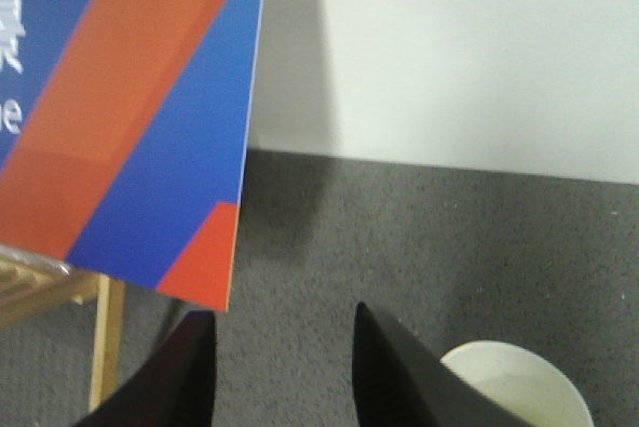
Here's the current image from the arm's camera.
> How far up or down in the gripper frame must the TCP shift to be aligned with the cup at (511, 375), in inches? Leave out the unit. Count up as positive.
-5.3
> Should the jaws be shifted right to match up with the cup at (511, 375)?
Yes
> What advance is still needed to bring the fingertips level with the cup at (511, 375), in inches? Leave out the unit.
5.8
